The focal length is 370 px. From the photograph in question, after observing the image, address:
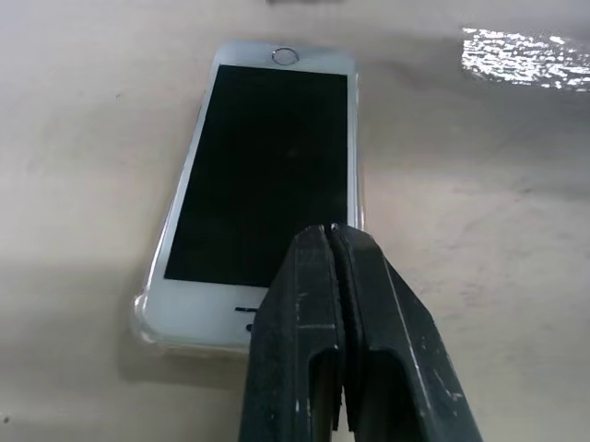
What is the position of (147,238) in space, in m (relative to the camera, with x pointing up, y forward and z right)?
(-0.005, 0.115, -0.047)

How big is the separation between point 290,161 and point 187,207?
0.038m

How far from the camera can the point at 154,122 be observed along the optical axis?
0.143 meters

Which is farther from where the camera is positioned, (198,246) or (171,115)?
(171,115)

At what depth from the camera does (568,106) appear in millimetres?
153

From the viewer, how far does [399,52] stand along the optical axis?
0.171m

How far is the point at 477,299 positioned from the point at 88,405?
10.8 centimetres

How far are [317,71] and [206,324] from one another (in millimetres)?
110

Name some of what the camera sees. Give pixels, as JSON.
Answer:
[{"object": "clear plastic phone case", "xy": [142, 317]}]

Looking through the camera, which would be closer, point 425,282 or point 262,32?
point 425,282

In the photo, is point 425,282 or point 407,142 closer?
point 425,282

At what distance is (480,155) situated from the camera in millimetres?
138

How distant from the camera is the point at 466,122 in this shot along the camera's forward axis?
0.148 m

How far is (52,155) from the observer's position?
0.437 ft

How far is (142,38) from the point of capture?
17.1 cm

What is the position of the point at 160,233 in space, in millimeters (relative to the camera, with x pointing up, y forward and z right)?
(-4, 116, -43)

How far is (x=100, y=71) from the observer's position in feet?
0.519

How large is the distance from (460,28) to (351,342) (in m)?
0.188
